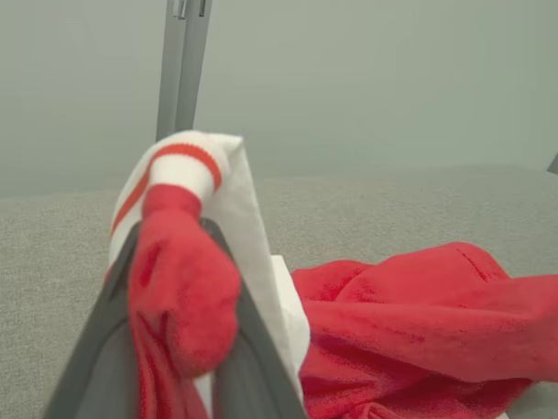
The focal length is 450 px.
Compute the depth of point (350, 151) in camera coordinates.
Approx. 92.8 cm.

Distance between point (445, 355) and point (350, 151) please
Approx. 72.0 cm.

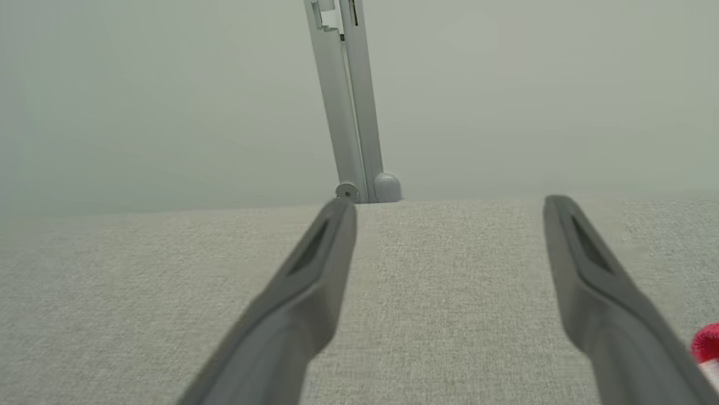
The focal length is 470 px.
Compute the depth of point (446, 122) in camera coordinates.
Approx. 67.1 cm.

Distance between point (10, 281) and point (270, 81) please
Approx. 38.8 cm.

